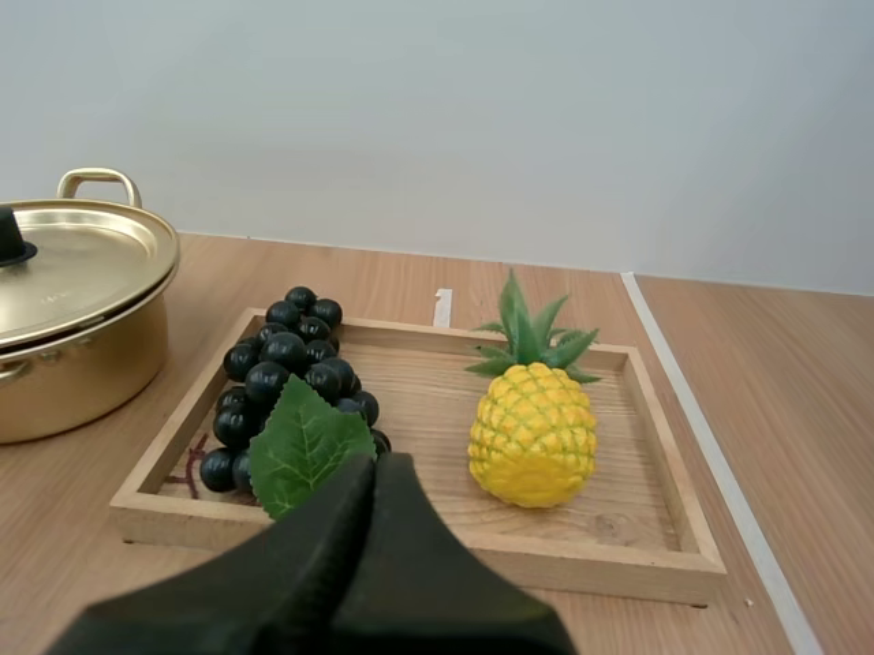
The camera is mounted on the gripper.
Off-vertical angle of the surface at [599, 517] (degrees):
89
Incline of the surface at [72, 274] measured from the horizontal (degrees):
10
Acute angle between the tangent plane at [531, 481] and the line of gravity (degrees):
1
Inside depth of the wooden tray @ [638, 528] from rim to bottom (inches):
0.6
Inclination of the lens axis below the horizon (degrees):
34
